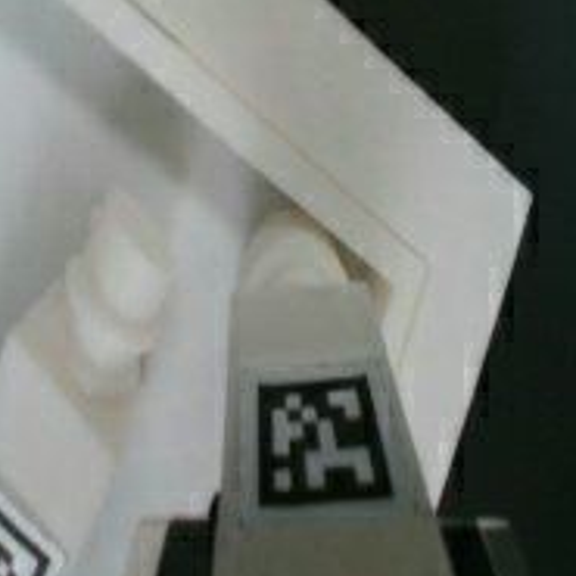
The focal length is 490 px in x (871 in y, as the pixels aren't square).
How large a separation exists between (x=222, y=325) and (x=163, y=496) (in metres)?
0.04

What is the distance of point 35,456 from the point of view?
0.12m

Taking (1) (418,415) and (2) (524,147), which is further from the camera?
(2) (524,147)

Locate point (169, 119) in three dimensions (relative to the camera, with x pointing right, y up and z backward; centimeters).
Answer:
(-3.4, 2.7, -14.1)

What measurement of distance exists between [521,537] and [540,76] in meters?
0.09

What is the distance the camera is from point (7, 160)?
0.459ft

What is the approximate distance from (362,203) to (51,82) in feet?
0.29

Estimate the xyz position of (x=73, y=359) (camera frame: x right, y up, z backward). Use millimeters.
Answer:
(-53, -10, -122)

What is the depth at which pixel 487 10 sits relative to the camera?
146mm

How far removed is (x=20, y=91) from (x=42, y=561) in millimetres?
72

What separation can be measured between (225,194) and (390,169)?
0.05 m

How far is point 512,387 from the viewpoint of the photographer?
0.534 ft

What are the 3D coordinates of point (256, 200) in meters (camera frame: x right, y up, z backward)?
(-0.009, 0.015, -0.146)

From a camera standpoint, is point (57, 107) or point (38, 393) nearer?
point (38, 393)

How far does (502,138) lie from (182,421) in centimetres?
11.1

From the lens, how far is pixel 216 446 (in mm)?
154

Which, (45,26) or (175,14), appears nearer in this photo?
(175,14)

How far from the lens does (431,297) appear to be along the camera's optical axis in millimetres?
128

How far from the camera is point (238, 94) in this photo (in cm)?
11.7

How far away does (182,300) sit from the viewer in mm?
148

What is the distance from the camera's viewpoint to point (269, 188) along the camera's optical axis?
0.15m
